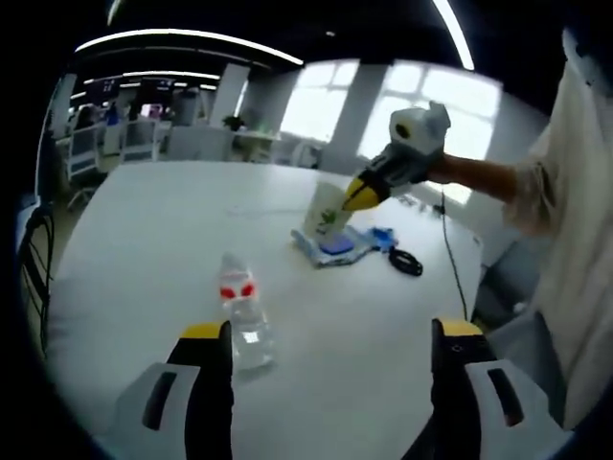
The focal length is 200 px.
Longest visible extent of the paper cup located at (327,219)? Give it in m.

0.084 m

Planning a pinch grasp on the paper cup located at (327,219): how wide is it? Give it in m.

0.058 m

At what distance from the camera does the paper cup located at (327,219) appear? Give it in m.

0.285 m

